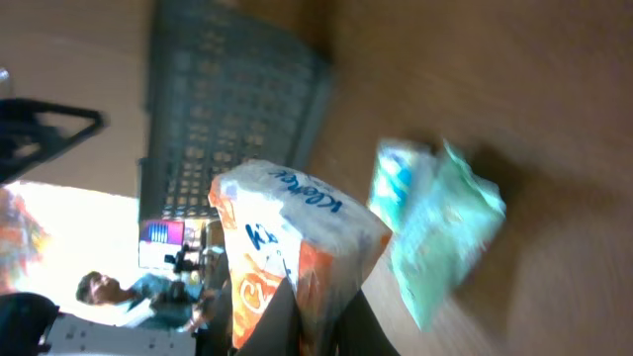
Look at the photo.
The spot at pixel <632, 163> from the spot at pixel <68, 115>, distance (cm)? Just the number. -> 44.5
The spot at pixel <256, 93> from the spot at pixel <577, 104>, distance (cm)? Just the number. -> 42.2
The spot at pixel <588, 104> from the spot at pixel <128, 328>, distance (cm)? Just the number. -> 57.2
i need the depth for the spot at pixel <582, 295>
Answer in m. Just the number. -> 0.170
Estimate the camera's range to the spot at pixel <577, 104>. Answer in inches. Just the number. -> 7.3
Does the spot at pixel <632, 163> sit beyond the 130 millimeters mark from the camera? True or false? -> True
